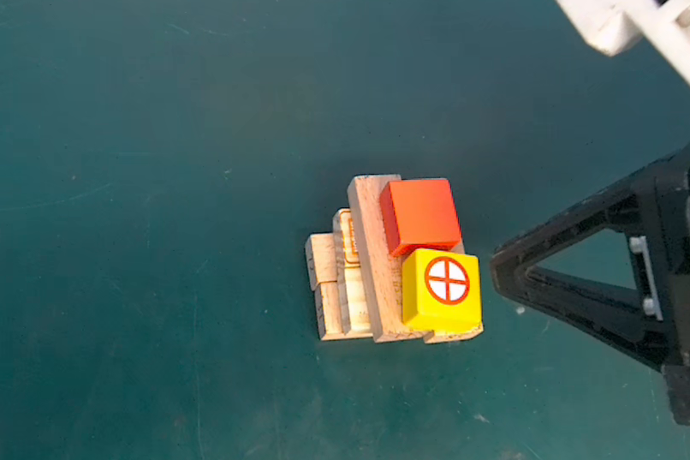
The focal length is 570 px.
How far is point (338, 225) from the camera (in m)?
0.29
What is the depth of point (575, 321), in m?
0.22
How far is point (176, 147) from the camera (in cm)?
31.0
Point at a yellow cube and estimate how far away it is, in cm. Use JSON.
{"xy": [437, 274], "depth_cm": 24.6}
